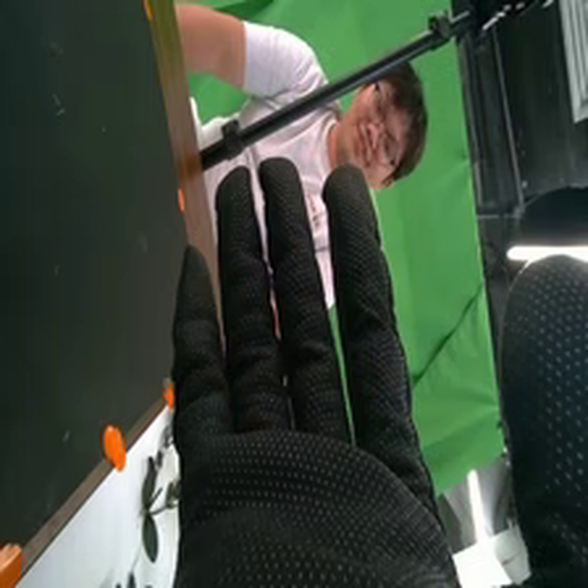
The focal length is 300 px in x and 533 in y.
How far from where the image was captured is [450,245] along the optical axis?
1.274 meters

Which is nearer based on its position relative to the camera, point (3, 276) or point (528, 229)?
point (3, 276)

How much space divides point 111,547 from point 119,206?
15.0 cm

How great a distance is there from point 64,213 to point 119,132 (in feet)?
0.319

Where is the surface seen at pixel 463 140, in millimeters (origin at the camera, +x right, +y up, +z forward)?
(721, 370, 1277)

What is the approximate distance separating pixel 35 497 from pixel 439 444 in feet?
4.559

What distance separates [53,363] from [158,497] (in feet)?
0.339

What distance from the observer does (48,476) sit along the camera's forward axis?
0.150 metres

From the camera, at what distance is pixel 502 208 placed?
6.479ft

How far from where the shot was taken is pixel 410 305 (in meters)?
1.281

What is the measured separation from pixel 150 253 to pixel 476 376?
135.8 centimetres

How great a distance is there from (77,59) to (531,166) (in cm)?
231.6

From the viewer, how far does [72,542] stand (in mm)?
156

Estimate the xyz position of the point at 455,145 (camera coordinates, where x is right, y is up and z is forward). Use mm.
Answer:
(686, 357, 1277)

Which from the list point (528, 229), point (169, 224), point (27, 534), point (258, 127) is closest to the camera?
point (27, 534)

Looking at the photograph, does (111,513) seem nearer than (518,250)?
Yes

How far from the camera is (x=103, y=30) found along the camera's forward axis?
27.2cm

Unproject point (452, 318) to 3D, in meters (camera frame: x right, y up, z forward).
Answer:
(0.671, -0.065, 1.271)

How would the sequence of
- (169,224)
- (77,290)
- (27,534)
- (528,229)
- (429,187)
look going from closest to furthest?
(27,534)
(77,290)
(169,224)
(429,187)
(528,229)

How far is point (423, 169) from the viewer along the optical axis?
127.8 centimetres

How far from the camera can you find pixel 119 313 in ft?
0.736

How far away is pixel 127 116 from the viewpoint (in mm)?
287

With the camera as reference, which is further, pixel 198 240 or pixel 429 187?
pixel 429 187
